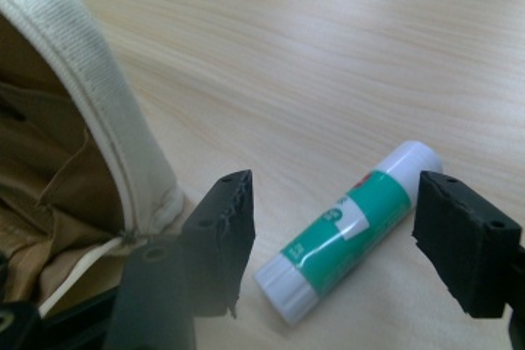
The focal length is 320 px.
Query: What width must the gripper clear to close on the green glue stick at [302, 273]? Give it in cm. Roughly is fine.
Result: Approx. 2 cm
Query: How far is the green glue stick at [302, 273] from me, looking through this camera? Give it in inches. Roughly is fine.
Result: Approx. 5 in
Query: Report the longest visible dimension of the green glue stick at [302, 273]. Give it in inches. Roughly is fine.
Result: Approx. 4 in
